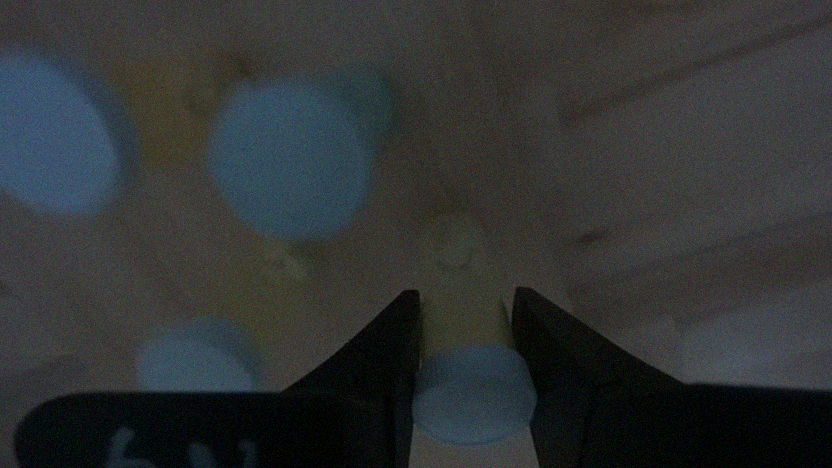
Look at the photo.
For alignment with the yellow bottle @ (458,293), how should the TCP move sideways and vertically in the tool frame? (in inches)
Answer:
left 0.1 inches; up 0.3 inches
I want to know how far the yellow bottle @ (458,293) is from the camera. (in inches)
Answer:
3.9 inches
